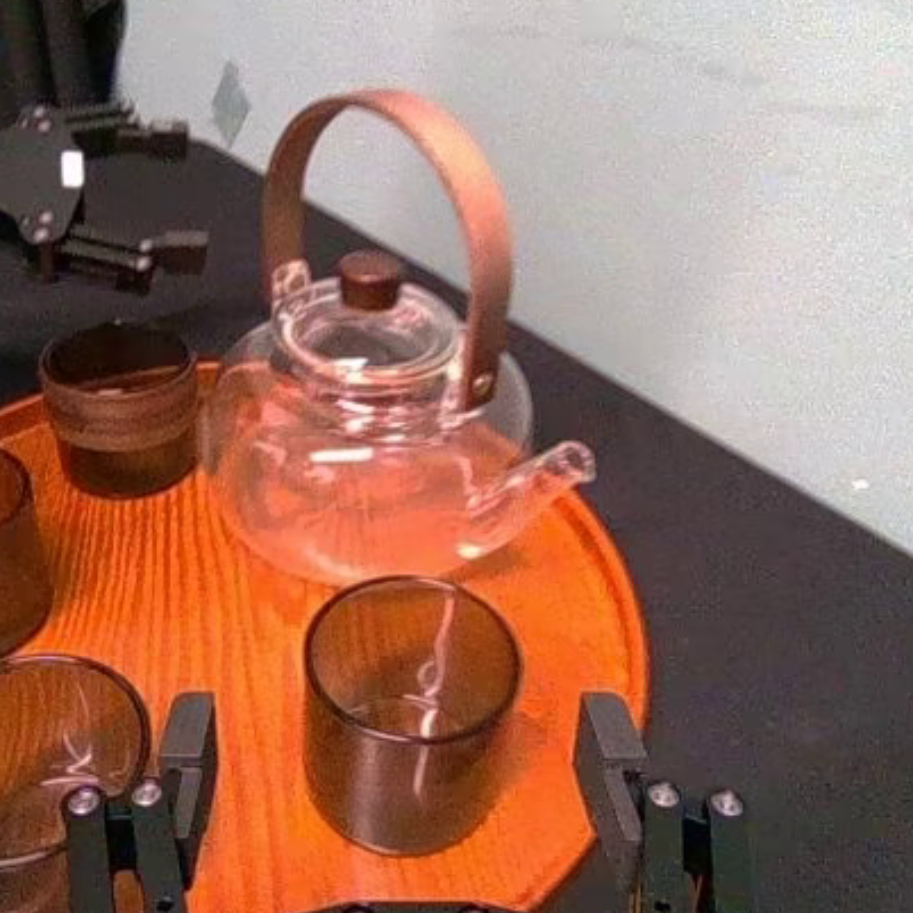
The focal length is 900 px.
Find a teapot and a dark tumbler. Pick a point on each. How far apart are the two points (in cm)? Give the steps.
Teapot: at (369, 416), depth ~ 34.2 cm
Dark tumbler: at (414, 666), depth ~ 31.1 cm
Offset across the image ~ 9.0 cm
Depth offset = 34.2 - 31.1 = 3.1 cm
Total distance = sqrt(offset across the image**2 + depth offset**2) = sqrt(9.0**2 + 3.1**2) = 9.5 cm
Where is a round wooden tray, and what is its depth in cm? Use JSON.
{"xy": [162, 596], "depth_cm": 36.7}
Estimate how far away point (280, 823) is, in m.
0.28
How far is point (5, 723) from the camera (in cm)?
26.5
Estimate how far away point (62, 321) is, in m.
0.57
